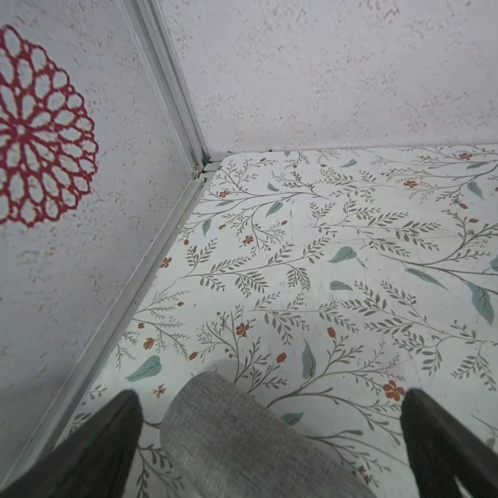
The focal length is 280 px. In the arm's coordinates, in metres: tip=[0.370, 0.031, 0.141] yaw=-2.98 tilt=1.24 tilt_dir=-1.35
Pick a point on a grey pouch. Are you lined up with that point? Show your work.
Grey pouch: at (245, 435)
Spot straight below the gripper: (308, 460)
Error right in the picture ≈ -0.040 m
Error up in the picture ≈ 0.014 m
Picture right, in the arm's axes = (cos(yaw), sin(yaw)) = (cos(-2.98), sin(-2.98)) = (-0.987, -0.161)
Picture up, in the arm's axes = (-sin(yaw), cos(yaw)) = (0.161, -0.987)
Move = error right * picture right + error up * picture up = -0.040 * (-0.987, -0.161) + 0.014 * (0.161, -0.987) = (0.042, -0.007) m
New position = tip + move = (0.370, 0.031) + (0.042, -0.007) = (0.412, 0.024) m
Length of the move = sqrt(0.042^2 + (-0.007)^2) = 0.043 m
Lined up (within 0.02 m)? 0.043 >= 0.02, so no
